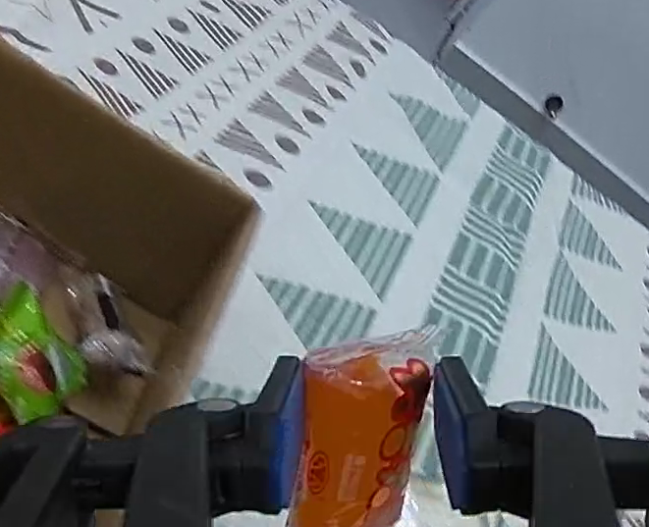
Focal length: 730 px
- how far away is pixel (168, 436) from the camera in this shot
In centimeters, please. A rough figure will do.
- 9 cm
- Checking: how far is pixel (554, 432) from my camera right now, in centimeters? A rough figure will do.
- 9 cm
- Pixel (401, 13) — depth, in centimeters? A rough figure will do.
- 167 cm
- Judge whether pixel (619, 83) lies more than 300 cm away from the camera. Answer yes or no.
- No
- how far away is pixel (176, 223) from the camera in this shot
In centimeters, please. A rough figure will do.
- 29 cm
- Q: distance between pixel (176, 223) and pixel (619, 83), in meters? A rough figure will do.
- 1.44 m
